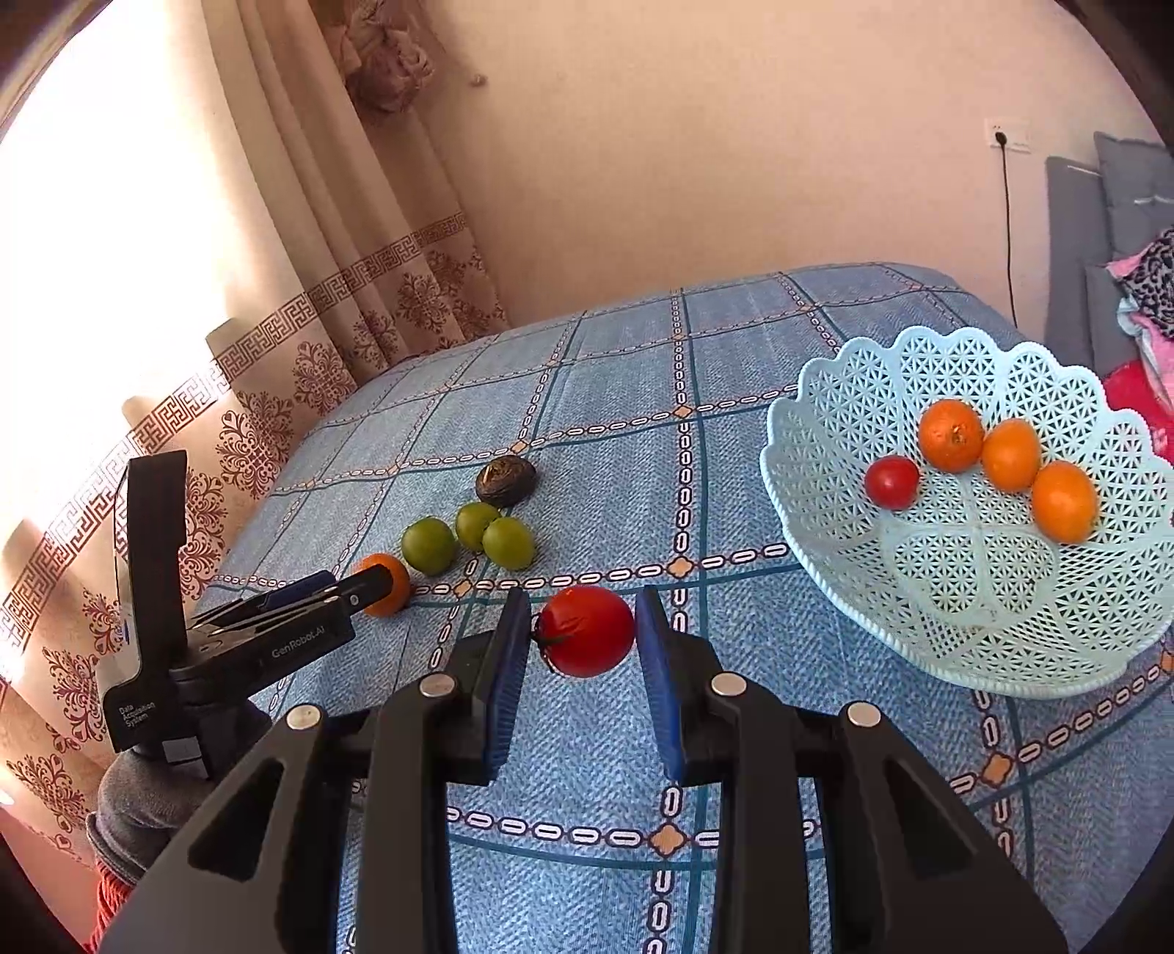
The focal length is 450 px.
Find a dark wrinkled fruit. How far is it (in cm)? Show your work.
Location: (507, 478)
Edge pixels: (482, 469), (530, 493)
Span in pixels = sqrt((530 - 482)^2 + (493 - 469)^2) = 54 px
Actual span: about 3.5 cm
Depth = focal length * actual span / span in pixels = 450 * 3.5 / 54 = 29.2 cm
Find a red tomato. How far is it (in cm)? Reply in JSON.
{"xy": [890, 481], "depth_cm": 17.3}
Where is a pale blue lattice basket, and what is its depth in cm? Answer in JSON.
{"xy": [955, 577], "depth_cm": 14.3}
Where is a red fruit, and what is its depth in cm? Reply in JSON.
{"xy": [585, 634], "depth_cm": 10.9}
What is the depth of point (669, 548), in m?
0.228
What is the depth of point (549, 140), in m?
0.863
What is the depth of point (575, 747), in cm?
16.5
